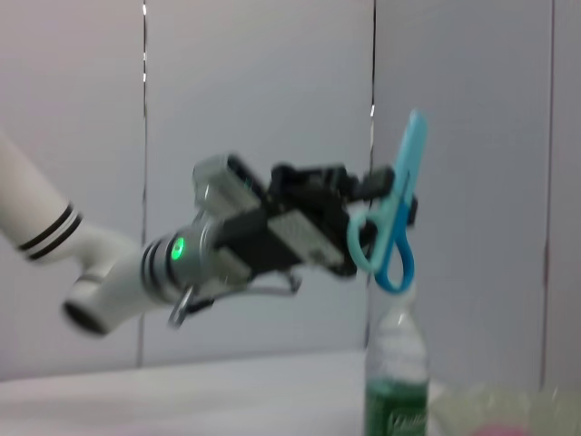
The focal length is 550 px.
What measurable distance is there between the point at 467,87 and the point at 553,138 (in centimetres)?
17.2

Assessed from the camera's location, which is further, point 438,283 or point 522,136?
point 438,283

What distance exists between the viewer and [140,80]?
2.837 feet

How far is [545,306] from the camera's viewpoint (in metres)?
0.652

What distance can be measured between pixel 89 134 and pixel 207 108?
187 mm

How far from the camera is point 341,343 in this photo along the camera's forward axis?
3.330 ft

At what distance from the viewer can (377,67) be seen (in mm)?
1002

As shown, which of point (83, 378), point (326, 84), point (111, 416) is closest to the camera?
point (111, 416)

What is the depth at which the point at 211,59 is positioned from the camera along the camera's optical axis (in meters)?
0.902

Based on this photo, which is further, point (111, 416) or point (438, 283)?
point (438, 283)

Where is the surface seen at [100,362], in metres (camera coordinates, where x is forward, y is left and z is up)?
(0.861, 0.305, -0.223)

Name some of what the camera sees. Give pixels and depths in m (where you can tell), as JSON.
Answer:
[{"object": "bottle", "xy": [398, 364], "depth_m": 0.505}, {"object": "scissors", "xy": [392, 218]}]

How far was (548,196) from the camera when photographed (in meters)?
0.650

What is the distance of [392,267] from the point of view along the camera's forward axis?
0.960 m

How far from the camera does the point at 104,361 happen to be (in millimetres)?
864

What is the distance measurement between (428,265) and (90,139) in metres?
0.557

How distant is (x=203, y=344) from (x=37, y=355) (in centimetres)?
25.0

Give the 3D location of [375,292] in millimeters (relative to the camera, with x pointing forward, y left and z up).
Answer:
(1015, -145, -136)
